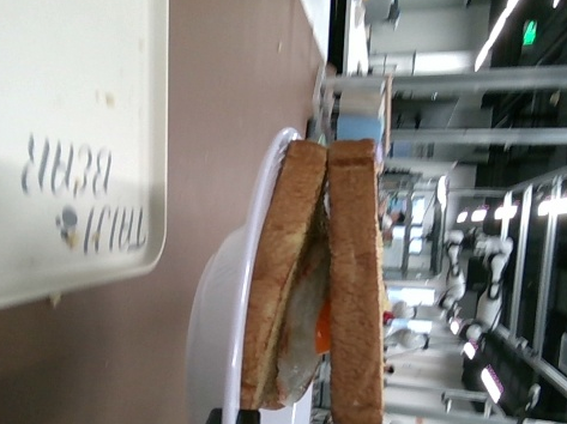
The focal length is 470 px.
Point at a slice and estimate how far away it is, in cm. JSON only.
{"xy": [357, 292], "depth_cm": 16.4}
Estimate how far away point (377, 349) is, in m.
0.154
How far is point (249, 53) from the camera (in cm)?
60.0
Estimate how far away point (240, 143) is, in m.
0.587
